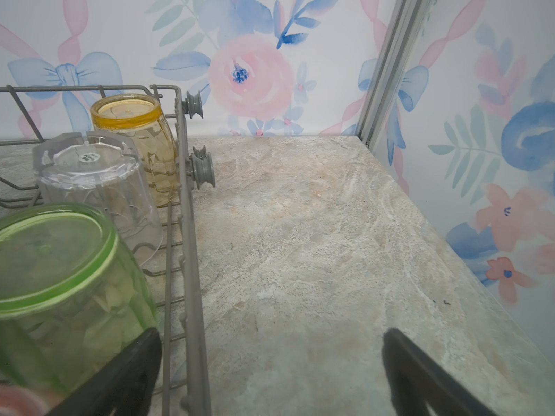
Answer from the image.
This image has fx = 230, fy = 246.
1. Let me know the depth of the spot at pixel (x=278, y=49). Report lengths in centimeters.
37.3 centimeters
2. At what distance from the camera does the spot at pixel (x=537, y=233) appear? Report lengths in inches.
9.7 inches
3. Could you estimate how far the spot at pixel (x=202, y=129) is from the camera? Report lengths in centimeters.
42.4 centimeters
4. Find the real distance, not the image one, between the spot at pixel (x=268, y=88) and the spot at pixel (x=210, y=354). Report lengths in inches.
15.0 inches
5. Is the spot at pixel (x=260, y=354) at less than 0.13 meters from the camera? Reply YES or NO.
NO
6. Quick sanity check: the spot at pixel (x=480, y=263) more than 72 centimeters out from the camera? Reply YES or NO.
NO
